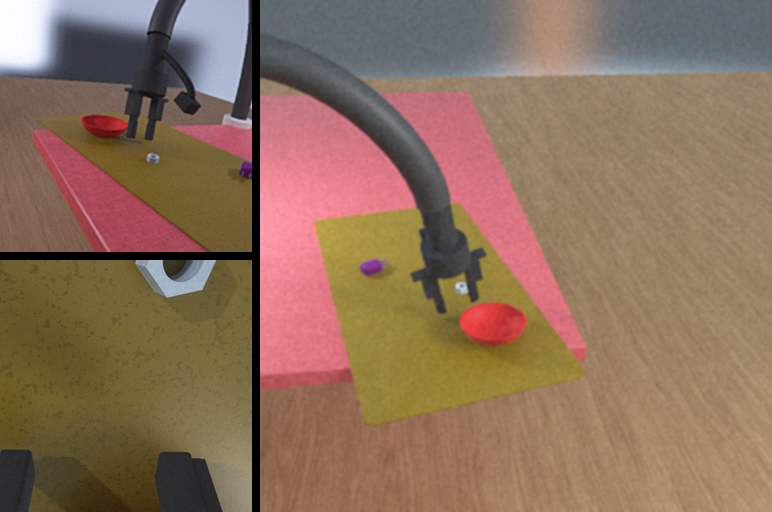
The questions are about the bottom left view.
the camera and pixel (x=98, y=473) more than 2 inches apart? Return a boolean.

true

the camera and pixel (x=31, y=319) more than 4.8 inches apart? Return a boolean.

false

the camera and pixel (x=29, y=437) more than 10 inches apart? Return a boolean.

false

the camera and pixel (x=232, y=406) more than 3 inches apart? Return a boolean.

true

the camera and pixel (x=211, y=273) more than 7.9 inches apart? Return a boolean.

false

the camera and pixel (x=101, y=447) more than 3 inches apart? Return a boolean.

true

